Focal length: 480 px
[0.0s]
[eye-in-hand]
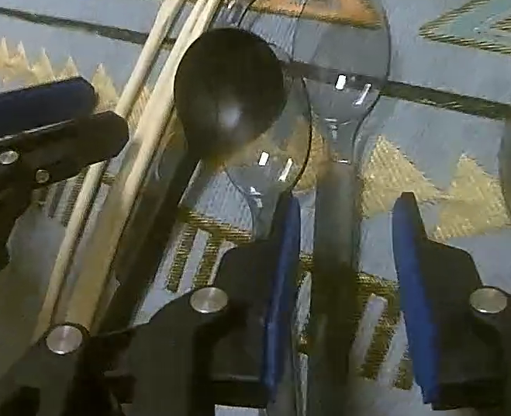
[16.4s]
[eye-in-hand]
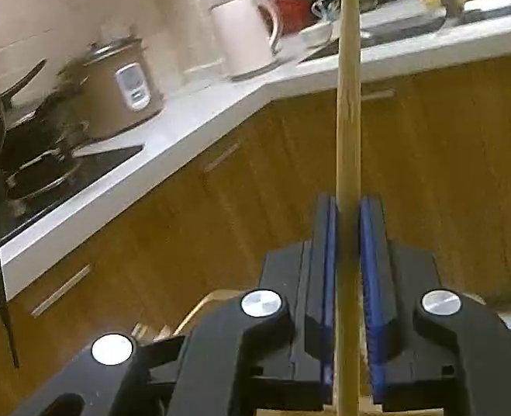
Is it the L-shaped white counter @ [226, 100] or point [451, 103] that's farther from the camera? the L-shaped white counter @ [226, 100]
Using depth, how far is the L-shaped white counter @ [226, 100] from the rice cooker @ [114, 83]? 32.7 centimeters
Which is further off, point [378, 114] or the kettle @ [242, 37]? the kettle @ [242, 37]
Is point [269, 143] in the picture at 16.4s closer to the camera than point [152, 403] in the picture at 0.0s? no
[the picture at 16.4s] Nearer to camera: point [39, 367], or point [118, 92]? point [39, 367]
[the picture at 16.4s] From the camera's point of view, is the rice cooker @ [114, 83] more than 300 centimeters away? no
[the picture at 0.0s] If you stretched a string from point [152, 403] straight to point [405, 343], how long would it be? 9.3 centimeters
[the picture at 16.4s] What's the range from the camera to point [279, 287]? 9.4 centimeters
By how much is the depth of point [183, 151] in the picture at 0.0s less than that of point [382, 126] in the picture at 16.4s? 94.5 centimeters
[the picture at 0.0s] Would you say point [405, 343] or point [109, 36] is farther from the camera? point [109, 36]
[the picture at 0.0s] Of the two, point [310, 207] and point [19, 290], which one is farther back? point [19, 290]
